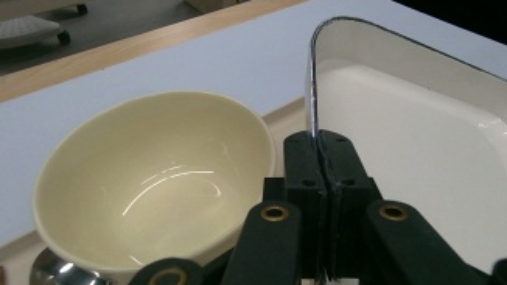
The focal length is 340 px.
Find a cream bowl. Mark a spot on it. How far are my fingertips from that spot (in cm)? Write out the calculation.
Where the fingertips would meet: at (309, 162), depth ≈ 11.4 cm
Cream bowl: at (160, 179), depth ≈ 24.5 cm
Ahead = object depth − fingertip depth = 24.5 − 11.4 = 13.1 cm
Right of the fingertips ≈ -9.7 cm
Down from the fingertips ≈ 2.1 cm
Distance = √(ahead² + right² + down²) = √(13.1² + (-9.7)² + 2.1²) = 16.4 cm
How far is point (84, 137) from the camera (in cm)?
19.4
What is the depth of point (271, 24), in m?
0.439
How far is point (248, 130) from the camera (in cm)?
20.7
